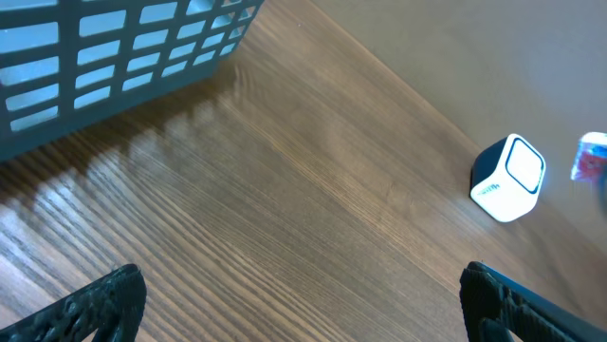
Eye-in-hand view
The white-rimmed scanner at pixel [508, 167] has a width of 13.9cm.
